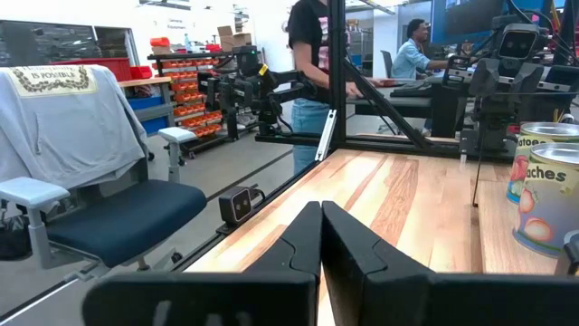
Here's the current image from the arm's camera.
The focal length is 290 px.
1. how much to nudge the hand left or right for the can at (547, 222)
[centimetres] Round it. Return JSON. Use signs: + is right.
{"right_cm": 24}
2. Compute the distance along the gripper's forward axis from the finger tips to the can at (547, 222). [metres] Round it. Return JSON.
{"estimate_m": 0.16}
